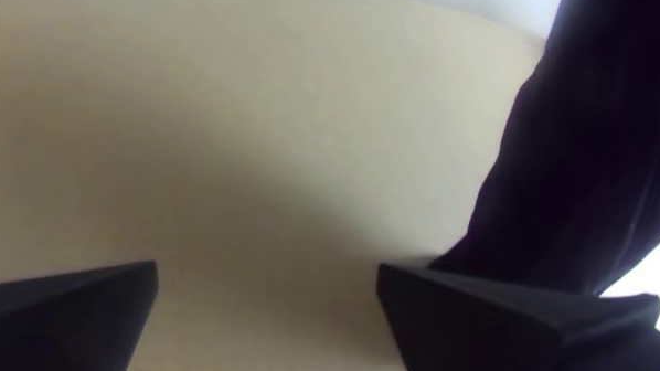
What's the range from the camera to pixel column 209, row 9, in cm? In this image, the depth of pixel column 209, row 9 is roughly 39.6 centimetres.
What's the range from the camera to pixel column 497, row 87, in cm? In this image, the depth of pixel column 497, row 87 is roughly 50.1 centimetres.
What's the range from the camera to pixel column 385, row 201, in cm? In this image, the depth of pixel column 385, row 201 is roughly 35.0 centimetres.
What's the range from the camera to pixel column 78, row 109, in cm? In this image, the depth of pixel column 78, row 109 is roughly 29.0 centimetres.
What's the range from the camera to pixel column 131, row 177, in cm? In this image, the depth of pixel column 131, row 177 is roughly 28.2 centimetres.
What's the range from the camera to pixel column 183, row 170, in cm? In this image, the depth of pixel column 183, row 170 is roughly 30.0 centimetres.
